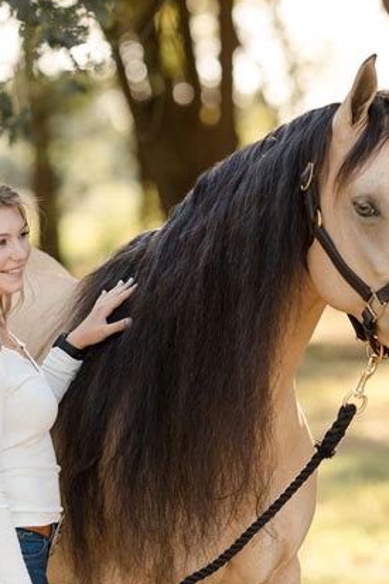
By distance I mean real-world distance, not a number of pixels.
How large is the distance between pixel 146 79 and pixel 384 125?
21601 millimetres

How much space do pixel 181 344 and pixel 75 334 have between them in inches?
13.3

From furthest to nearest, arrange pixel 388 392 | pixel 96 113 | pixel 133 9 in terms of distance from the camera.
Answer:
pixel 96 113 > pixel 388 392 > pixel 133 9

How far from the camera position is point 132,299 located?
19.6ft

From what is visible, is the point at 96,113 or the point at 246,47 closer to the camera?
the point at 246,47

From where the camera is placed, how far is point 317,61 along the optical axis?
97.9ft

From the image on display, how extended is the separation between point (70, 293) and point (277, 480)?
121cm

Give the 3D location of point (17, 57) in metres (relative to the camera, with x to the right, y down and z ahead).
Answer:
(-0.66, -0.88, 9.55)

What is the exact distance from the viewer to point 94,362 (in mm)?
5915

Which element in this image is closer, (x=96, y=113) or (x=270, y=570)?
(x=270, y=570)

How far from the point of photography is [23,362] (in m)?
4.91

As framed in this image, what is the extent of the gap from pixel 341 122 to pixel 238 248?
1.40 feet

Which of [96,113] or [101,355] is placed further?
[96,113]

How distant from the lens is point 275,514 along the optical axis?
5.66 metres

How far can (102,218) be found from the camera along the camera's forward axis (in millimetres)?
58884

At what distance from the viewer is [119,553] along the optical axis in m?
5.77

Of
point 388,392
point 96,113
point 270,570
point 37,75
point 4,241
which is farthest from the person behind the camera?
point 96,113

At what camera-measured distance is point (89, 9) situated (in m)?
7.81

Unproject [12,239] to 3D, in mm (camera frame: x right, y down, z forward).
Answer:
(-359, -103, 5030)

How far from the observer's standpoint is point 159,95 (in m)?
24.1

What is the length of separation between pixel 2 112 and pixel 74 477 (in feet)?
10.7

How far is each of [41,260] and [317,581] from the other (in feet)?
23.0

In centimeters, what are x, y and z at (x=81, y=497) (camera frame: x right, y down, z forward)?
(-26, 47, 585)
